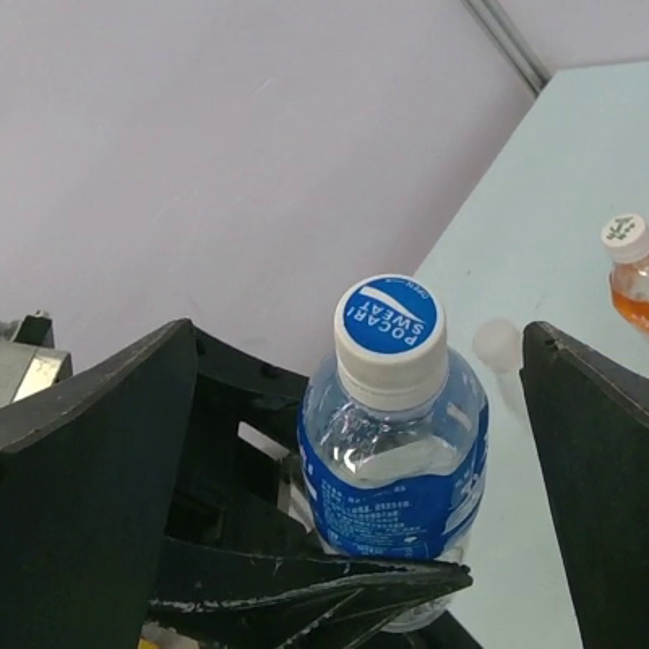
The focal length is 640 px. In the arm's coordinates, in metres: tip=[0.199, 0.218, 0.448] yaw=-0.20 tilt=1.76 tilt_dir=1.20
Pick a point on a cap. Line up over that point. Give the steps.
Cap: at (390, 323)
Spot straight below the gripper: (389, 362)
Offset right in the picture ~ 0.002 m
Offset up in the picture ~ 0.011 m
Picture right, in the arm's axes = (cos(yaw), sin(yaw)) = (cos(-0.20), sin(-0.20)) = (0.980, -0.199)
Picture up, in the arm's axes = (-sin(yaw), cos(yaw)) = (0.199, 0.980)
Move = offset right * picture right + offset up * picture up = 0.002 * (0.980, -0.199) + 0.011 * (0.199, 0.980) = (0.004, 0.010) m
Target = tip + move = (0.199, 0.218) + (0.004, 0.010) = (0.203, 0.228) m
Length of the move = sqrt(0.004**2 + 0.010**2) = 0.011 m
Already lined up (within 0.02 m)? 0.011 < 0.02, so yes
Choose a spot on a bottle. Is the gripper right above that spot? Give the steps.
Bottle: at (393, 425)
Spot straight below the gripper: (389, 362)
Offset right in the picture ~ -0.018 m
Offset up in the picture ~ 0.004 m
Picture right, in the arm's axes = (cos(yaw), sin(yaw)) = (cos(-0.20), sin(-0.20)) = (0.980, -0.199)
Picture up, in the arm's axes = (-sin(yaw), cos(yaw)) = (0.199, 0.980)
Move = offset right * picture right + offset up * picture up = -0.018 * (0.980, -0.199) + 0.004 * (0.199, 0.980) = (-0.017, 0.008) m
Target = tip + move = (0.199, 0.218) + (-0.017, 0.008) = (0.182, 0.226) m
Length of the move = sqrt((-0.017)**2 + 0.008**2) = 0.019 m
Lined up (within 0.02 m)? 0.019 < 0.02, so yes
